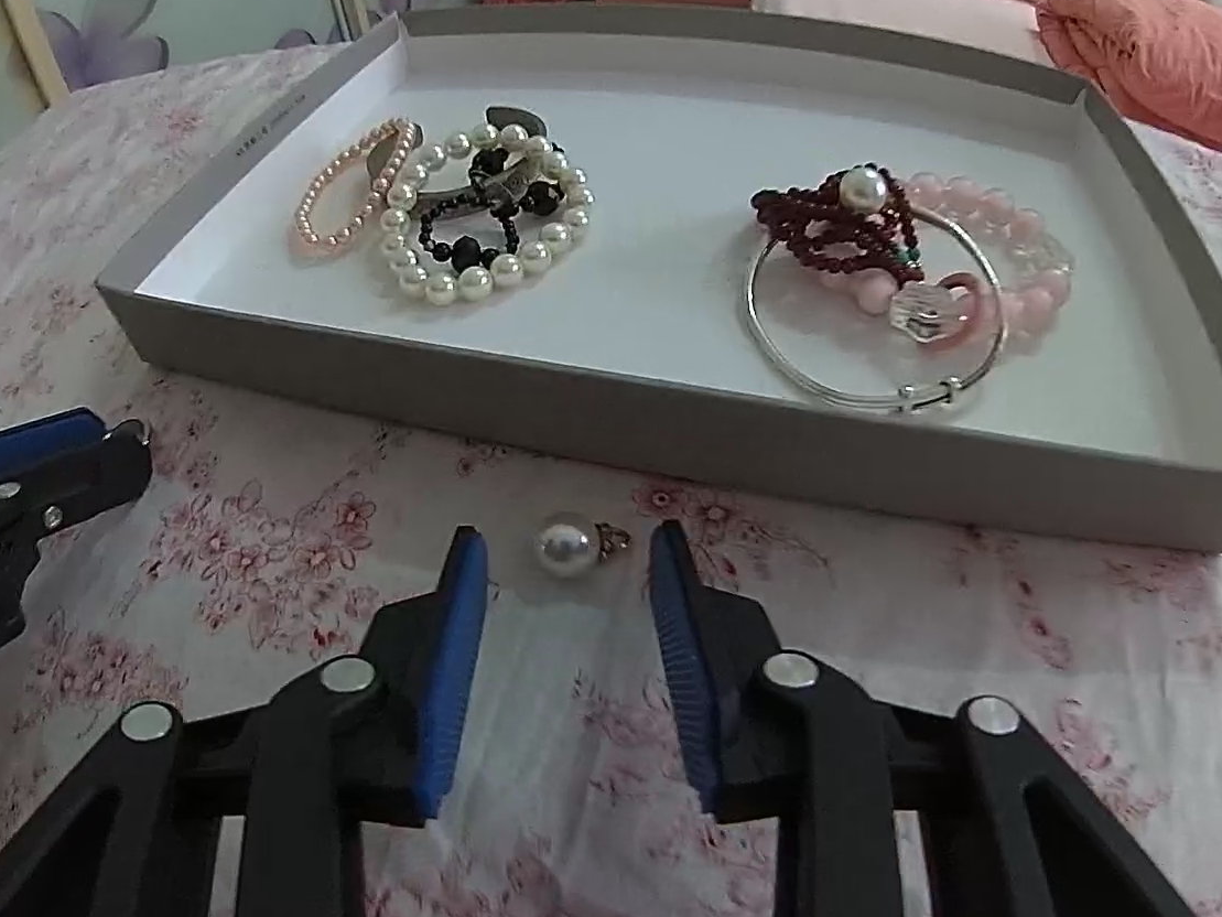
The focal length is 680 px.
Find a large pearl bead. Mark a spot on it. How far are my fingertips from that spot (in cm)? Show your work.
Where the fingertips would meet: at (574, 560), depth ≈ 12.9 cm
Large pearl bead: at (568, 545), depth ≈ 13.2 cm
Forward = object depth - fingertip depth = 13.2 - 12.9 = 0.3 cm
Right of the fingertips ≈ -0.1 cm
Down from the fingertips ≈ -0.2 cm
Total distance = √(forward² + right² + down²) = √(0.3² + (-0.1)² + (-0.2)²) = 0.4 cm
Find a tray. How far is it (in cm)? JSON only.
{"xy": [1136, 425], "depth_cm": 13.6}
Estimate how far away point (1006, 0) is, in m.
1.138
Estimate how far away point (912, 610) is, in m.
0.119
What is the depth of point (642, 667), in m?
0.120
